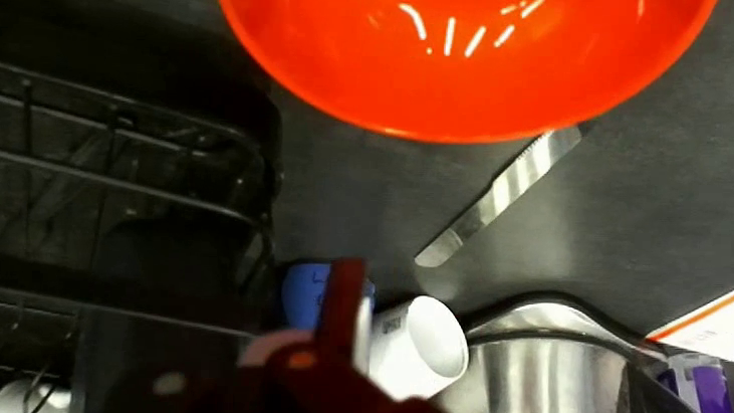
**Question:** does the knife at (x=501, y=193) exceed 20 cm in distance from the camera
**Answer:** Yes.

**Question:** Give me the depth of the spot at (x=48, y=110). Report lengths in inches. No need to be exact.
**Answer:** 10 in or so.

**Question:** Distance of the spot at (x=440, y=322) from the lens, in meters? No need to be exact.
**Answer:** I'd say 0.45 m.

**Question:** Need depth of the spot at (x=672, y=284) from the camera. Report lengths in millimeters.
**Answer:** Looks like 420 mm.

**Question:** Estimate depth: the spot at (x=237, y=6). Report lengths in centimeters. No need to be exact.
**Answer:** Roughly 20 cm.

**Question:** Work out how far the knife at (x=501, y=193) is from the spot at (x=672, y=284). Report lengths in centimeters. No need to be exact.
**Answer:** It's about 14 cm.

